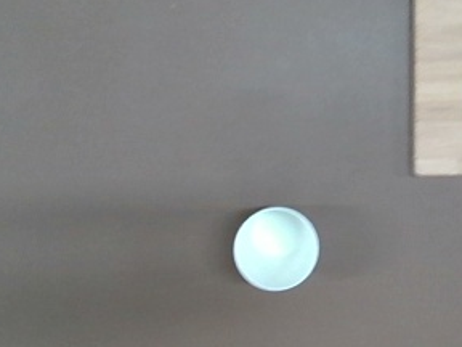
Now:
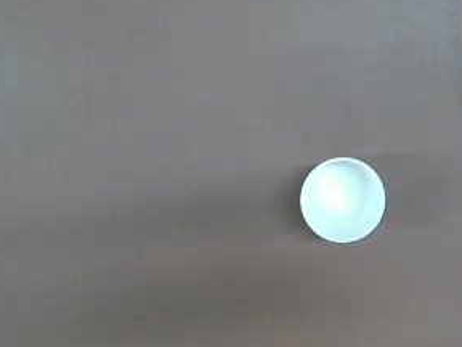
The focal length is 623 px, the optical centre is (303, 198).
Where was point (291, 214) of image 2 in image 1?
[222, 256]
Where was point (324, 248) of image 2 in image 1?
[254, 292]
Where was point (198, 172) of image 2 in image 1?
[133, 206]
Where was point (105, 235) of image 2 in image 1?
[29, 261]
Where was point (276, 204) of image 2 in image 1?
[209, 245]
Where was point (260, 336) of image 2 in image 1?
out of view
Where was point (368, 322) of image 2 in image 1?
out of view
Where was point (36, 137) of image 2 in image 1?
out of view
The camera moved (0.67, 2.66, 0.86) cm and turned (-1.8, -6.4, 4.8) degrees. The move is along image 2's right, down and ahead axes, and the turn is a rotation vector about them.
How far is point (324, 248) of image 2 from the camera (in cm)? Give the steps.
Same point in image 1: (254, 292)
Lens distortion: small
Corrected for the turn = (254, 292) rotated by (1.8, 6.4, -4.8) degrees = (331, 273)
Disparity in y = 273 - 248 = 25 px
Pixels from centre = 273 - 198 = 75 px
Depth = (focal length × move down - pixels from centre × move ahead) / disparity = (623 × 2.66 - 75 × 0.86) / 25 = (1657.18 - 64.5) / 25 = 1592.68 / 25 = 63.7 cm
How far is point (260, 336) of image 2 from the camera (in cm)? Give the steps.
Same point in image 1: out of view, so can't triangulate
Estimated depth ≈ 67.3 cm
